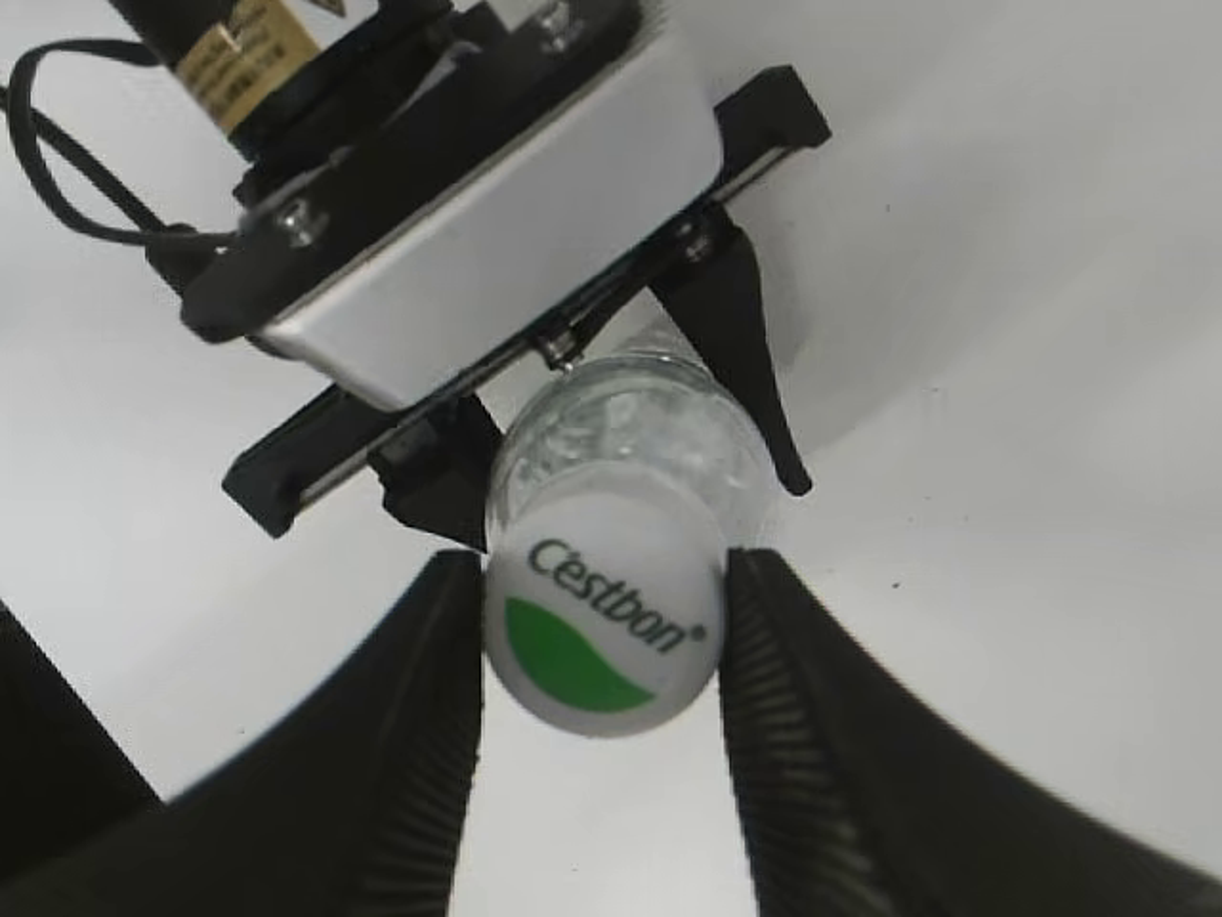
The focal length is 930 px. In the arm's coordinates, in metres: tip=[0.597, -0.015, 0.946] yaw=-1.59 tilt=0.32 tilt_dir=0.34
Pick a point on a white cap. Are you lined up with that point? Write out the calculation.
White cap: pixel (602, 612)
Where the gripper would land: (607, 620)
Offset right in the picture ≈ 0.001 m
Offset up in the picture ≈ 0.005 m
Picture right, in the arm's axes = (cos(yaw), sin(yaw)) = (cos(-1.59), sin(-1.59)) = (-0.019, -1.000)
Picture up, in the arm's axes = (-sin(yaw), cos(yaw)) = (1.000, -0.019)
Move = offset right × picture right + offset up × picture up = 0.001 × (-0.019, -1.000) + 0.005 × (1.000, -0.019) = (0.005, -0.001) m
Goal = tip + move = (0.597, -0.015) + (0.005, -0.001) = (0.602, -0.016) m
Distance to move = √(0.005² + (-0.001)²) = 0.005 m
Lined up (within 0.02 m)? 0.005 < 0.02, so yes
